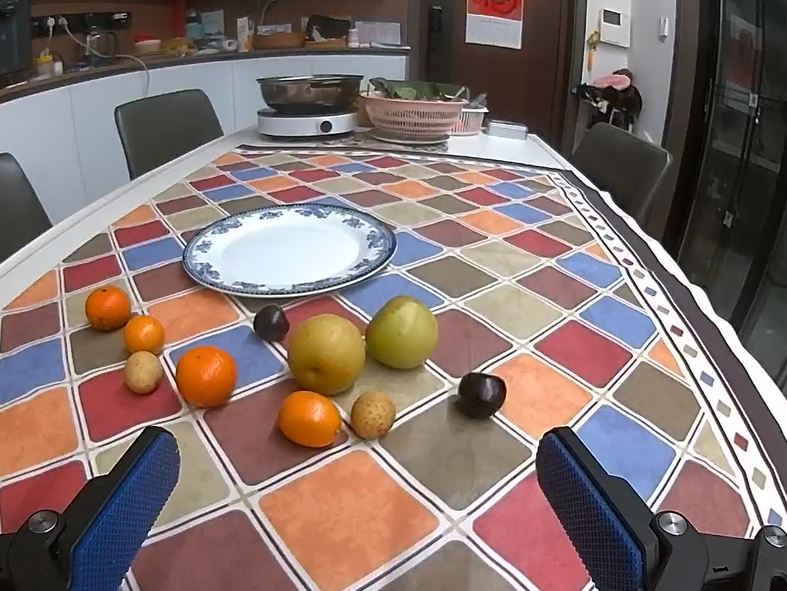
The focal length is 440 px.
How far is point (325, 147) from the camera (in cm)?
88.5
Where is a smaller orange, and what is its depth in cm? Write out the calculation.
Pixel: (306, 417)
Endpoints: (280, 409), (340, 429)
Size in the image = sqrt((340 - 280)^2 + (429 - 409)^2) = 63 px
Physical size: about 3.5 cm
Distance from the camera = focal length * physical size / size in the image = 440 * 3.5 / 63 = 24.4 cm
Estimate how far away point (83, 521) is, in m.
0.064
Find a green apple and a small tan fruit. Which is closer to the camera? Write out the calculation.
Green apple: at (404, 328), depth: about 27.0 cm
Small tan fruit: at (373, 411), depth: about 23.3 cm
Compare the depths: 23.3 < 27.0
Closer to the camera: small tan fruit
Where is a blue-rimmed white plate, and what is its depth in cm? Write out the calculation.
Pixel: (299, 249)
Endpoints: (183, 264), (394, 237)
Size in the image = sqrt((394 - 183)^2 + (264 - 237)^2) = 213 px
Physical size: about 21.4 cm
Distance from the camera = focal length * physical size / size in the image = 440 * 21.4 / 213 = 44.2 cm
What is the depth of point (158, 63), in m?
1.352
